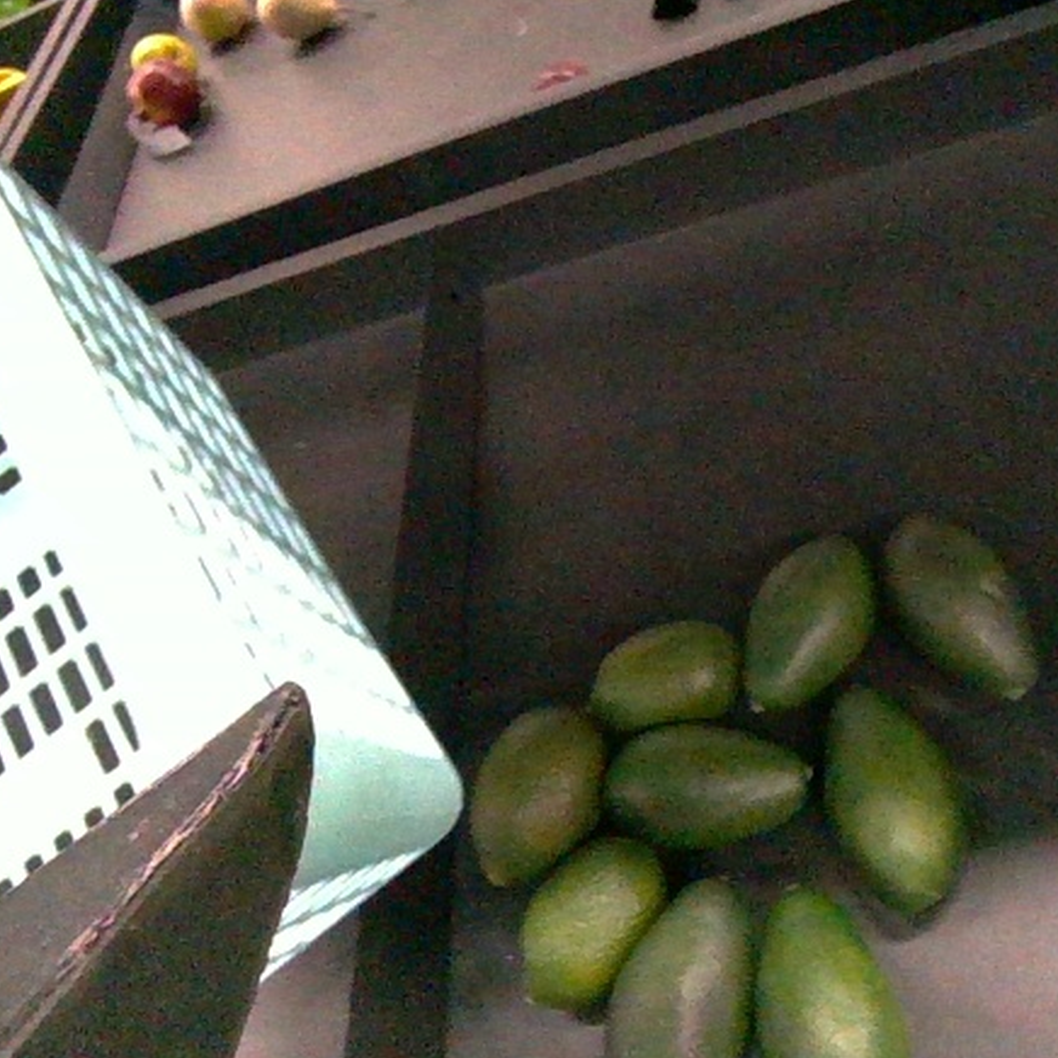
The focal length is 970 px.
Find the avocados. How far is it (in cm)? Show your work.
Location: (700, 780)
Opposite edges: (607, 786), (809, 786)
Span in pixels = 809 - 607 = 202 px
True span ≈ 9.6 cm
Distance = focal length × true span / span in pixels = 970 × 9.6 / 202 = 46.1 cm
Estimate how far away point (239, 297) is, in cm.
79.1
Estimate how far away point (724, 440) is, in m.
0.615
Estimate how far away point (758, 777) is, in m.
0.445
